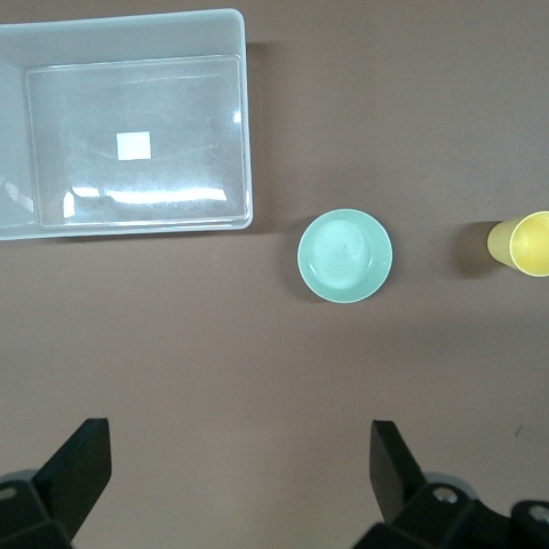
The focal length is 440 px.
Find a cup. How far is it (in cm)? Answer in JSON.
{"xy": [536, 243], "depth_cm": 54.8}
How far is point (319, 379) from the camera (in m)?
0.628
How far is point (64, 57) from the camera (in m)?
0.568
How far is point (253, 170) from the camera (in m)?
0.599
